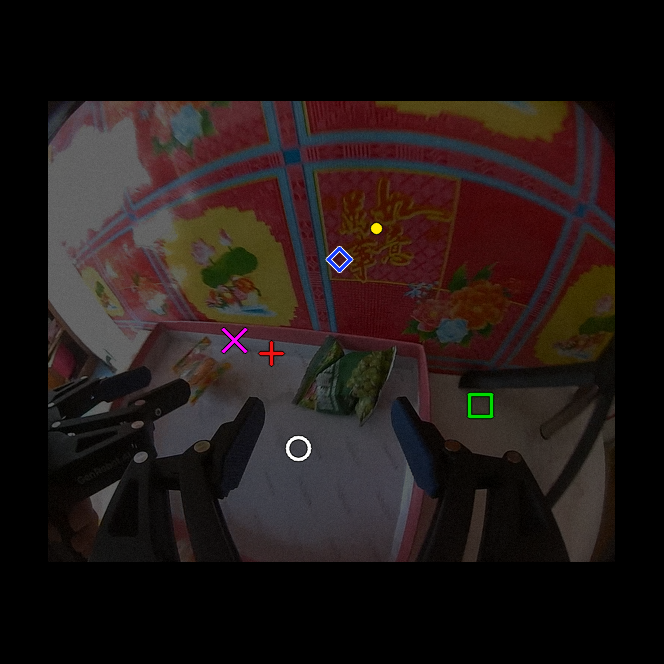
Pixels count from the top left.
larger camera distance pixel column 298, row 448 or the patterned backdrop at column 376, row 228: pixel column 298, row 448
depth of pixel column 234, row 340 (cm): 20
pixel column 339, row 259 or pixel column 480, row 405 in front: pixel column 339, row 259
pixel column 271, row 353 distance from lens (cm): 20
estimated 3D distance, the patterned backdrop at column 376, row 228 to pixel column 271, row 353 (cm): 14
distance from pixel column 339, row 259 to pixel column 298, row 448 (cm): 13
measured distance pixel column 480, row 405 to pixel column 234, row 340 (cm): 23
